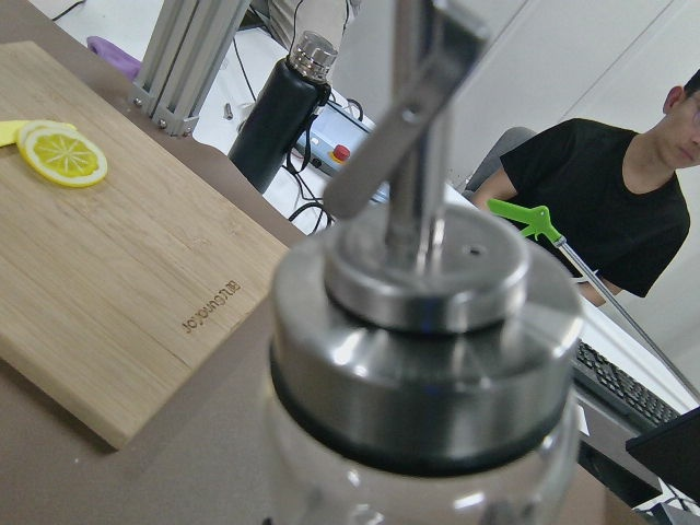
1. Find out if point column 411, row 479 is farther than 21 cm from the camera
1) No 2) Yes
1
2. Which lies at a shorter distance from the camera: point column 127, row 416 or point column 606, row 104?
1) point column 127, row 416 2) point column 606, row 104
1
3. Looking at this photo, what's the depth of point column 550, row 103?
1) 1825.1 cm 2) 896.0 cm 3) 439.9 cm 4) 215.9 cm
4
